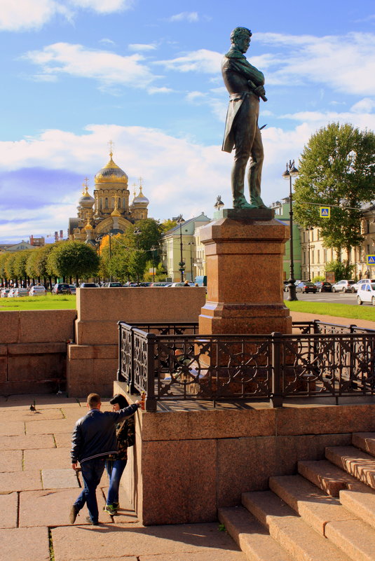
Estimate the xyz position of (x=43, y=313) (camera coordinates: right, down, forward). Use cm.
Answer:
(-288, 66, 1327)

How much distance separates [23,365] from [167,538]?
805 cm

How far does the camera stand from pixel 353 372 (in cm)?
671

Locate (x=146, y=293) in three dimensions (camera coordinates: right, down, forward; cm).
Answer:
(-81, 26, 1308)

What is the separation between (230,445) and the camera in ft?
20.9

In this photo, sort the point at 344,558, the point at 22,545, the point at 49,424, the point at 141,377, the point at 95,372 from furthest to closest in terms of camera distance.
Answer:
the point at 95,372
the point at 49,424
the point at 141,377
the point at 22,545
the point at 344,558

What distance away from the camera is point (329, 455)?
645 cm

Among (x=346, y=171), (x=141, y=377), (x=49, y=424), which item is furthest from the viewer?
(x=346, y=171)

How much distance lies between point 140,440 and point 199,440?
0.56 m

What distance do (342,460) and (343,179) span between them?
67187 mm

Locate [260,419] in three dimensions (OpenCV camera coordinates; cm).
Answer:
(70, 134, 642)

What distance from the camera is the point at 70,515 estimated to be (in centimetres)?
624

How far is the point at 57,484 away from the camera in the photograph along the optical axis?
737 centimetres

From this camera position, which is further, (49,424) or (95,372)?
(95,372)

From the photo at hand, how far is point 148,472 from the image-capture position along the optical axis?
627 centimetres

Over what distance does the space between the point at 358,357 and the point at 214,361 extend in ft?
5.18

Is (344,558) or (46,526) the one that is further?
(46,526)

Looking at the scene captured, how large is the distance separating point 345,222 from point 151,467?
222 feet

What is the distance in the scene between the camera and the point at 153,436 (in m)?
6.23

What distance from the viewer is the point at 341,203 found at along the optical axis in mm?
73500

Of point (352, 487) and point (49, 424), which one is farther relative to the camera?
point (49, 424)

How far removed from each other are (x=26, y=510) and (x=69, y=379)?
6471mm

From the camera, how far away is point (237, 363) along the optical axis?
23.9 feet
